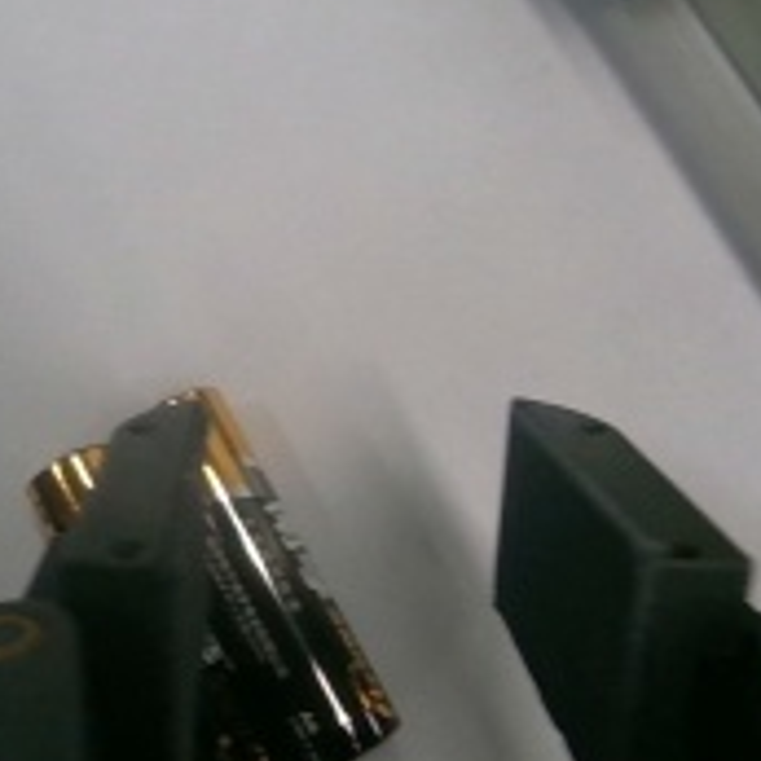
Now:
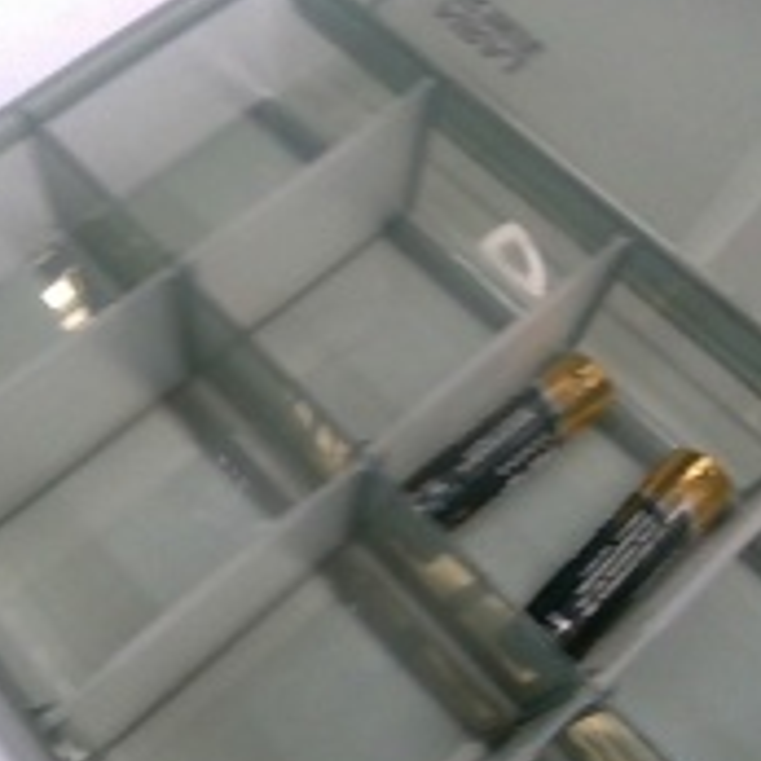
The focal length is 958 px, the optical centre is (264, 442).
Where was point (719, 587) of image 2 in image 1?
out of view
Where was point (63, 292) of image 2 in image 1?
out of view
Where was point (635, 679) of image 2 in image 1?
out of view
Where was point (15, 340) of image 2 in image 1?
out of view
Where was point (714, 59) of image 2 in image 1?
out of view
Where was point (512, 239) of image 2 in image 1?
out of view
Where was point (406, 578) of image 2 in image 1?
out of view
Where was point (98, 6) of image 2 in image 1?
out of view
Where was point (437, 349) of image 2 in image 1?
out of view
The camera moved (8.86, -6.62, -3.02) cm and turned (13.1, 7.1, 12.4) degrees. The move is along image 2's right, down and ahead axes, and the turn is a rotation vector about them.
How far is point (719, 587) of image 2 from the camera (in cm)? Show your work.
In image 1: out of view, so can't triangulate
Depth by eye ≈ 18.2 cm
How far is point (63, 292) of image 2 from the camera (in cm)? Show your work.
In image 1: out of view, so can't triangulate
Depth by eye ≈ 21.0 cm
